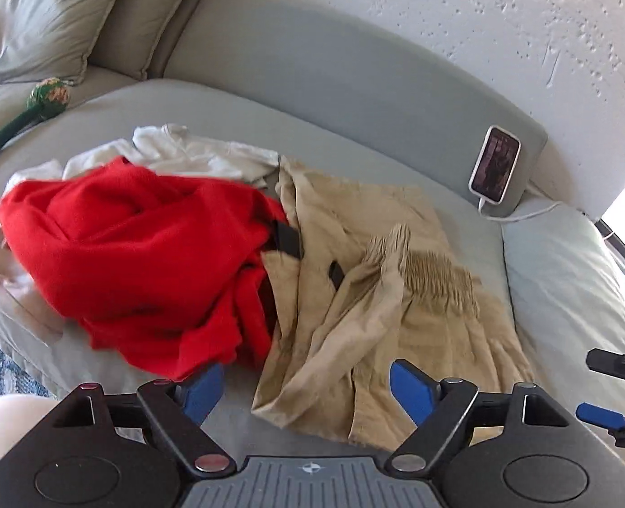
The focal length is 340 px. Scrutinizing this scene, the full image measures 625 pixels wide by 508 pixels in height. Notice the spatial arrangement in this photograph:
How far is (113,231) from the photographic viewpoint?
0.165m

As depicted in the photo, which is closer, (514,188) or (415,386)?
(415,386)

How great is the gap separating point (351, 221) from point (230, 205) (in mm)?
241

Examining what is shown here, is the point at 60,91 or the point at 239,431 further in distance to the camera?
the point at 60,91

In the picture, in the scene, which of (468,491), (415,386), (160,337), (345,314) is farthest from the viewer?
(345,314)

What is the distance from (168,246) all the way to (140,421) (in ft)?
0.384

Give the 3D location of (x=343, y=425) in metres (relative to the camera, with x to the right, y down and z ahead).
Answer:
(0.021, 0.113, 0.201)

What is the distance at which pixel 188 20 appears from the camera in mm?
637

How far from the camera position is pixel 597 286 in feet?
1.443

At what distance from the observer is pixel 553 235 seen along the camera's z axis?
555mm

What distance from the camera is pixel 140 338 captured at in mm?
178

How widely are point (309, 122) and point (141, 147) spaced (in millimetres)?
421

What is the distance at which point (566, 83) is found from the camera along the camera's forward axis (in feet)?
1.878

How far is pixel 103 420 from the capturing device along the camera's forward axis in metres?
0.063

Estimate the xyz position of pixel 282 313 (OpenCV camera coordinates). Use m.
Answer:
(-0.018, 0.037, 0.206)

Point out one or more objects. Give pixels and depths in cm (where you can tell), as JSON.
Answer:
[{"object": "phone", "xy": [494, 170], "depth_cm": 62.2}, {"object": "red garment", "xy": [137, 256], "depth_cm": 16.3}, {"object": "white garment", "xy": [200, 152], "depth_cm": 37.3}, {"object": "khaki trousers", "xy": [399, 310]}]

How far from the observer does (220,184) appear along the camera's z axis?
0.699 ft

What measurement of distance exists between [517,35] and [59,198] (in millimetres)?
901
